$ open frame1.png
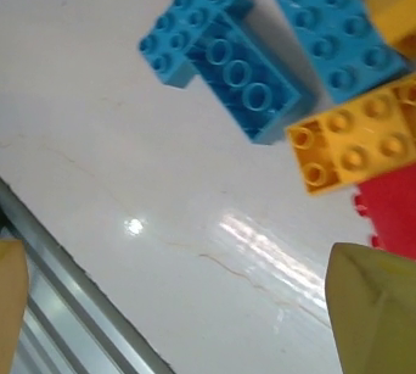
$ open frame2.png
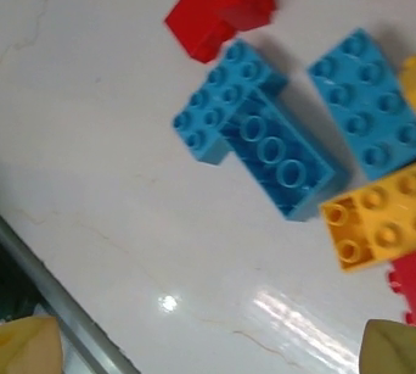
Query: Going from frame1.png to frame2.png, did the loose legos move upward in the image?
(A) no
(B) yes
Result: A
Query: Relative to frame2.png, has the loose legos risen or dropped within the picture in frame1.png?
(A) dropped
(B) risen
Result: B
